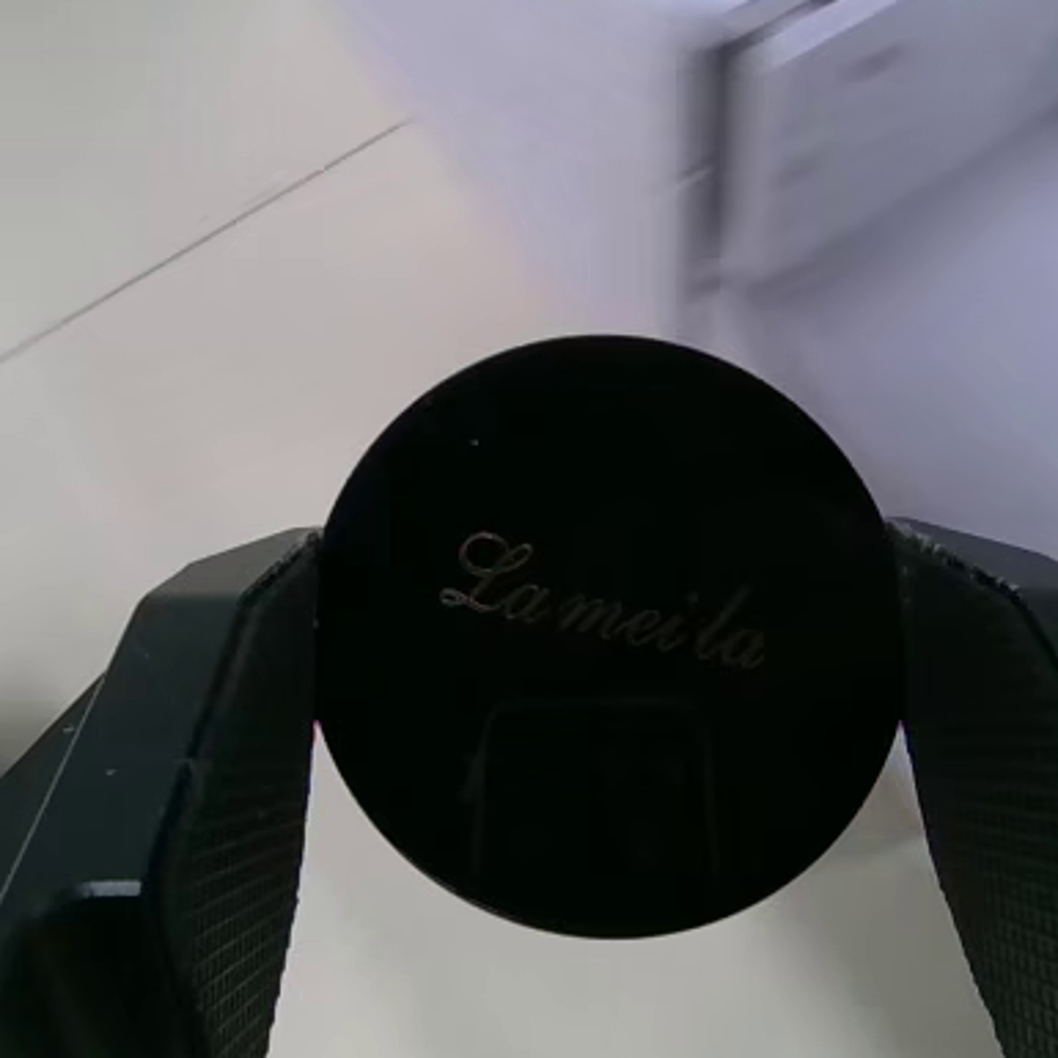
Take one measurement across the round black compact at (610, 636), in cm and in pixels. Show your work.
Real size ≈ 4.9 cm
Endpoints: (610, 339), (610, 935)
Size in pixels = 935 - 339 = 596 px
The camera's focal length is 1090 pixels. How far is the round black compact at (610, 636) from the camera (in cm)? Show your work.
Distance = focal length × real size / size in pixels = 1090 × 4.9 / 596 = 9.0 cm
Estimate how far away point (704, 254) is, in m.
0.184
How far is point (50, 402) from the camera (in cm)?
28.4
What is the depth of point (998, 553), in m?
0.083
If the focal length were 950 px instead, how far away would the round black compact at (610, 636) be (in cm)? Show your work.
Distance = focal length × real size / size in pixels = 950 × 4.9 / 596 = 7.8 cm
